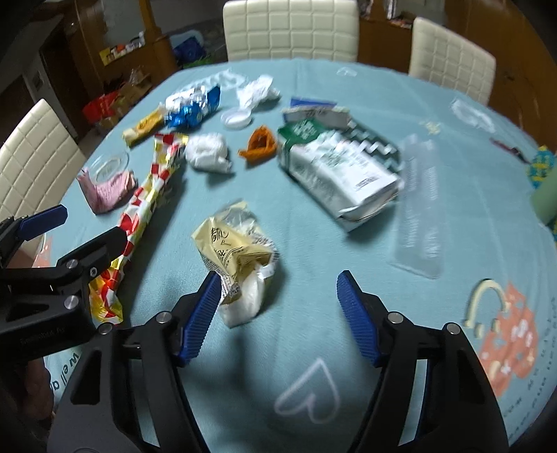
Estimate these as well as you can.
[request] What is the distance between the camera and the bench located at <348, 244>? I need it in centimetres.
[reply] Approximately 16.1 cm.
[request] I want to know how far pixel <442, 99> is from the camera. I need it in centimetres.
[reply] Approximately 31.8 cm.
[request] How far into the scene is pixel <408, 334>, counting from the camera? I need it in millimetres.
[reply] Approximately 61 mm.
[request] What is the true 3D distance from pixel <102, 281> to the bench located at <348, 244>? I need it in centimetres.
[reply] Approximately 21.5 cm.
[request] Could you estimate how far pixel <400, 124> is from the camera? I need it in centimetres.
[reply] Approximately 24.9 cm.
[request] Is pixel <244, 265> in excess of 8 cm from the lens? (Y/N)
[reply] Y.
